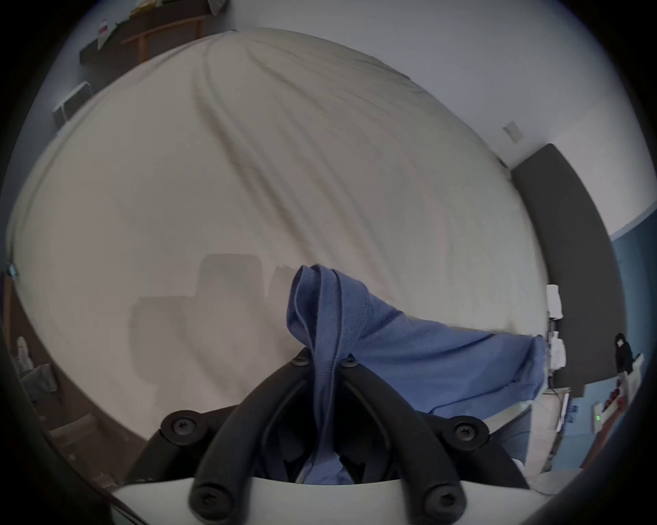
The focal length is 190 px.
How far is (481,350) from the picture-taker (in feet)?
0.71

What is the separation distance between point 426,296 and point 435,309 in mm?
21

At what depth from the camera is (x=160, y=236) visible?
0.405ft

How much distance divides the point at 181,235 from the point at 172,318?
0.07m

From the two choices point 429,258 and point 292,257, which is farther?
point 429,258

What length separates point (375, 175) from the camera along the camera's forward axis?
236 mm

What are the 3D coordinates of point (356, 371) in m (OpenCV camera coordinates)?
(0.013, 0.050, 0.080)

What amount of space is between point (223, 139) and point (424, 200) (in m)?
0.28

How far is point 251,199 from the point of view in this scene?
16.4cm

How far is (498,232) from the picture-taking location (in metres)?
0.38

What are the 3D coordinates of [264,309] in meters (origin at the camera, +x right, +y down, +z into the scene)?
(-0.050, 0.036, 0.144)

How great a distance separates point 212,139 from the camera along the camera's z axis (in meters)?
0.17

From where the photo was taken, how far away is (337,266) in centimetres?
17.4

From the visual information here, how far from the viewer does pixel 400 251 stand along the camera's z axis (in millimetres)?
208

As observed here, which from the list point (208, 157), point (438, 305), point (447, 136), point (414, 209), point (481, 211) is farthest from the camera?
point (447, 136)

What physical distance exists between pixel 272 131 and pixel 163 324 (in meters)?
0.23

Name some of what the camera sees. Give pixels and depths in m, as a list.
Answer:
- shirt (408, 355): 0.173 m

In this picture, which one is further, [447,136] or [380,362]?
[447,136]
